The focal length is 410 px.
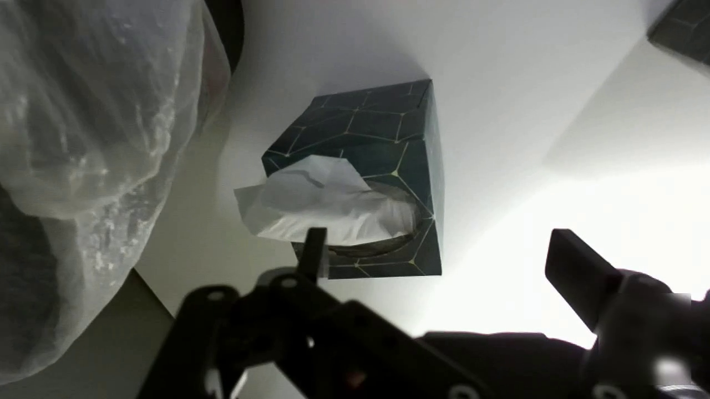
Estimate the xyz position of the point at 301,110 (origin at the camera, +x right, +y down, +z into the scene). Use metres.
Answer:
(-0.054, -0.088, 0.396)

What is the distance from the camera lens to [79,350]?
1.541ft

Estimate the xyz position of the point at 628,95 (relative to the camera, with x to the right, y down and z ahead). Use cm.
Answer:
(22.5, -8.8, 33.8)

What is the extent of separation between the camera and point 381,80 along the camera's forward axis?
0.367m

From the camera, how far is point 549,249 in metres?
0.159

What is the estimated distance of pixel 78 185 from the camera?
12.3cm

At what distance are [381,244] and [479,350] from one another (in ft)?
0.690

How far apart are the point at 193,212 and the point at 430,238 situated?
1.048 feet

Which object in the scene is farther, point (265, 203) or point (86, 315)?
point (265, 203)

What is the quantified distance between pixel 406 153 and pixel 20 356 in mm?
227

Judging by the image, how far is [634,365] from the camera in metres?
0.077

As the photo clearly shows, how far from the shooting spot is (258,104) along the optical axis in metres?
0.400

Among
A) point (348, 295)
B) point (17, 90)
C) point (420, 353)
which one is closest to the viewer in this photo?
point (420, 353)

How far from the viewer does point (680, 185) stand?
0.372 metres

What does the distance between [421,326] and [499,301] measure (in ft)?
0.348

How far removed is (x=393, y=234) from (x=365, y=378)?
20.2 centimetres

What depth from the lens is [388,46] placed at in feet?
1.147

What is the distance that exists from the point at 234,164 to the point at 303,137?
0.593ft

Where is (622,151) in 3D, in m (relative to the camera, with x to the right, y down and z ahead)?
(0.237, -0.045, 0.364)

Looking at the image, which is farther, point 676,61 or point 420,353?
point 676,61

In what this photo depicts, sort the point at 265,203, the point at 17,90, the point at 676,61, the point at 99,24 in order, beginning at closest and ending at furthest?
the point at 17,90 < the point at 99,24 < the point at 265,203 < the point at 676,61

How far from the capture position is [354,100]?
13.55 inches

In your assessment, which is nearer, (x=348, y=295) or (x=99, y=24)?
(x=99, y=24)
